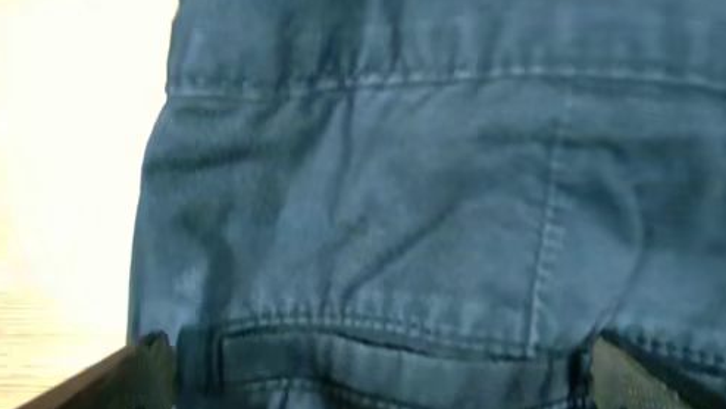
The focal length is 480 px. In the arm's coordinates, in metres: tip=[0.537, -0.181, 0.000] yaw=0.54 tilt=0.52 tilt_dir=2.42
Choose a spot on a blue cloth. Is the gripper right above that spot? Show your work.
Blue cloth: at (498, 156)
Spot straight below the gripper: (389, 340)
Gap right in the image ≈ 0.024 m
Gap up in the image ≈ 0.042 m
Image right, in the arm's axes = (cos(yaw), sin(yaw)) = (cos(0.54), sin(0.54)) = (0.858, 0.514)
Image up, in the arm's axes = (-sin(yaw), cos(yaw)) = (-0.514, 0.858)
Move = gap right * image right + gap up * image up = 0.024 * (0.858, 0.514) + 0.042 * (-0.514, 0.858) = (-0.001, 0.048) m
Target = tip + move = (0.537, -0.181) + (-0.001, 0.048) = (0.536, -0.133) m
Length of the move = sqrt((-0.001)^2 + 0.048^2) = 0.048 m
Lined up (within 0.02 m)? 0.048 >= 0.02, so no
